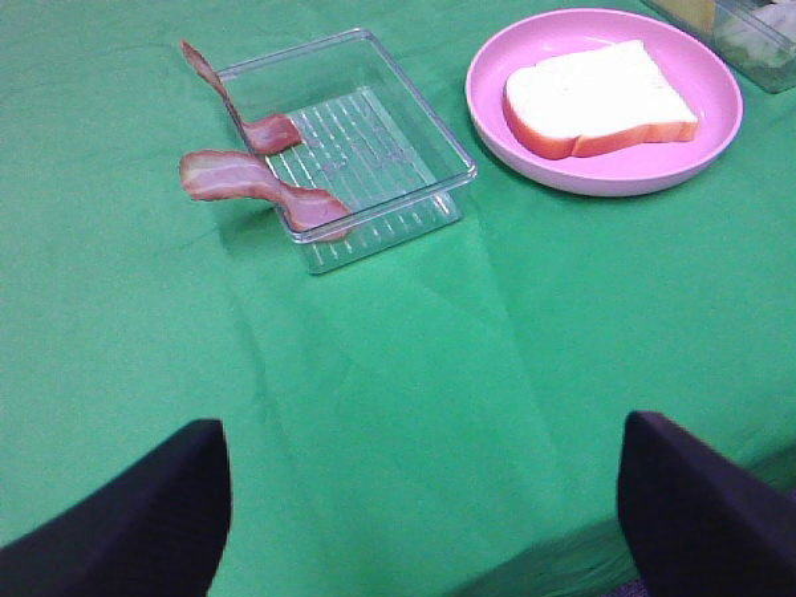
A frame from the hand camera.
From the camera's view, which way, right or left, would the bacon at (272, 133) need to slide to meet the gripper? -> right
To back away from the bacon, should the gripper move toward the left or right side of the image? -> right
